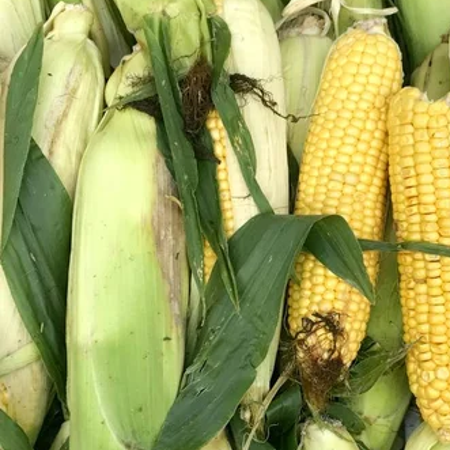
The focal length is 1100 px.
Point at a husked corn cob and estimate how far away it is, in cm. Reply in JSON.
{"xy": [343, 192], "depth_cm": 52.6}
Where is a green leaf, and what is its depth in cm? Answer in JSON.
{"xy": [177, 140], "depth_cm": 51.1}
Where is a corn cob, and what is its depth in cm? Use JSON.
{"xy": [261, 131], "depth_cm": 53.7}
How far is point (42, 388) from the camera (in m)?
0.53
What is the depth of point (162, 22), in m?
0.53
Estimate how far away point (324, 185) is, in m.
0.53
